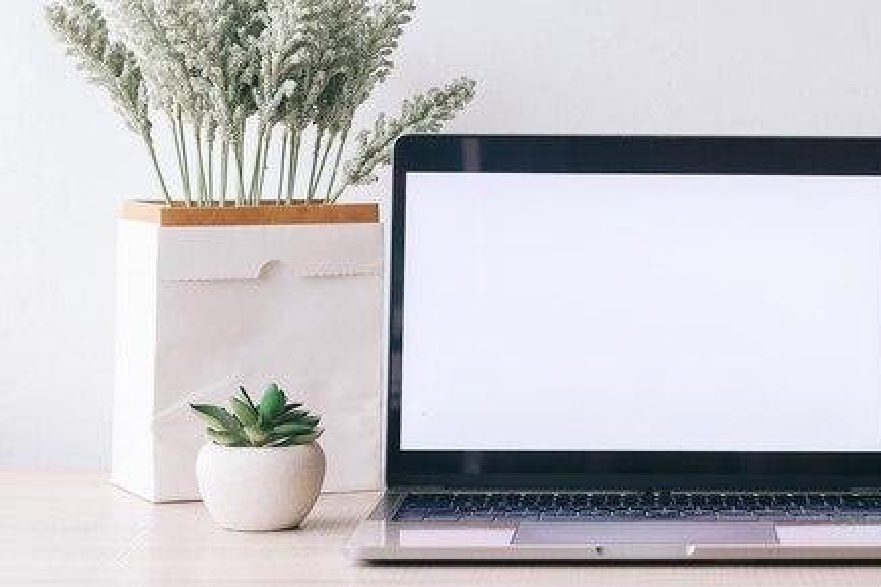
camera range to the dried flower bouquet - 1.4 m
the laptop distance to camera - 1.4 m
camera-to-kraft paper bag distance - 1.4 m
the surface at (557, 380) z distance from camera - 1.4 m
